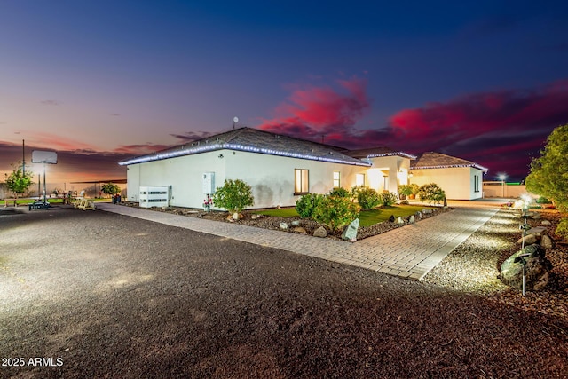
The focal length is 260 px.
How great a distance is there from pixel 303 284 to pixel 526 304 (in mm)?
2822

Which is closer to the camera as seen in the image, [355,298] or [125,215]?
[355,298]

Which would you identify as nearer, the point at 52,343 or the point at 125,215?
the point at 52,343

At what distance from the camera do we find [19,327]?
2.68m

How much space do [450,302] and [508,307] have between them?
0.64 meters

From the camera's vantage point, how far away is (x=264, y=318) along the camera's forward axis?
288cm

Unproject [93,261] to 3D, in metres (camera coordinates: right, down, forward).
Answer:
(-3.70, 1.40, 5.04)

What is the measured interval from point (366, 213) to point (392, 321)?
9.69 meters

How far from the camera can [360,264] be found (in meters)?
4.95

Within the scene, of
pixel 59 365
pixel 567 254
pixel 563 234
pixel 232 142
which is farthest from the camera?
pixel 232 142

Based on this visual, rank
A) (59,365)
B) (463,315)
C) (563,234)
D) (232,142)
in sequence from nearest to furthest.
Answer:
1. (59,365)
2. (463,315)
3. (563,234)
4. (232,142)

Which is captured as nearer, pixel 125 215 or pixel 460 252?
pixel 460 252

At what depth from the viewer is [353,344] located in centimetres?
239

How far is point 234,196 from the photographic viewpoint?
1055 cm

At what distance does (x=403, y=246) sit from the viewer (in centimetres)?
634

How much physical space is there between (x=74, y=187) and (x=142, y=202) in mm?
24967

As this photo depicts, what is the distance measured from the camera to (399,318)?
114 inches

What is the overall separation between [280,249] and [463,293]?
351 cm

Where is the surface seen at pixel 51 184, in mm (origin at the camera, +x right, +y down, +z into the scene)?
(-29611, -679, 33062)

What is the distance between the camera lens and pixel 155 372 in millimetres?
2039

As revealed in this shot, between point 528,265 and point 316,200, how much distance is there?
562cm

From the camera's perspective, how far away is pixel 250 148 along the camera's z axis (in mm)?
12477

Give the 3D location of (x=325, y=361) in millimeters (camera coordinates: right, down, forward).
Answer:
(345, 1438, 2164)
